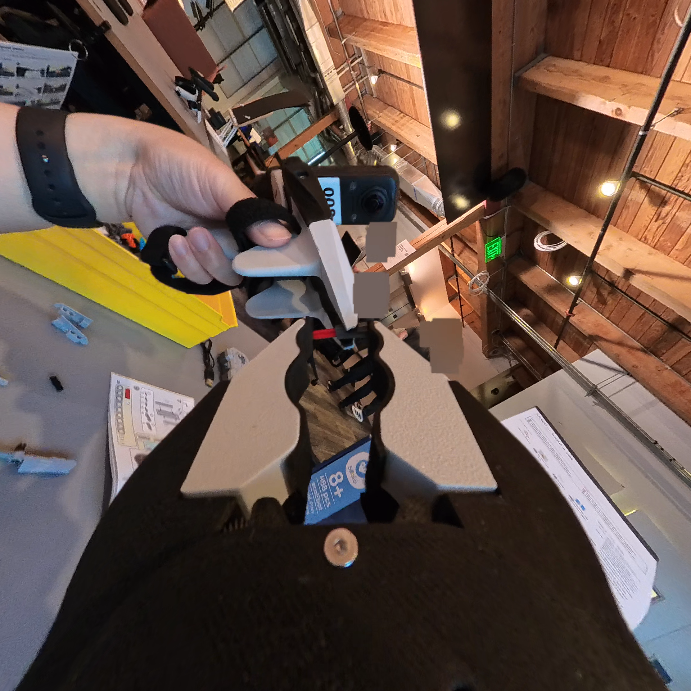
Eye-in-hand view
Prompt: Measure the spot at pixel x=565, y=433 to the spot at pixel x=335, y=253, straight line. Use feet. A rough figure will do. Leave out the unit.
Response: 16

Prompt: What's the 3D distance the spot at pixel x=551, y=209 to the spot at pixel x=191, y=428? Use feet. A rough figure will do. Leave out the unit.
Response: 14

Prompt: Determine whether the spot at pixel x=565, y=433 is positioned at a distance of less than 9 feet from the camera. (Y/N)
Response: N

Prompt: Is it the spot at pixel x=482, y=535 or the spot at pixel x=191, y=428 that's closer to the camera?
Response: spot at pixel x=482, y=535

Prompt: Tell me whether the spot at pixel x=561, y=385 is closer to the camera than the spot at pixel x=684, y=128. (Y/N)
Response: N

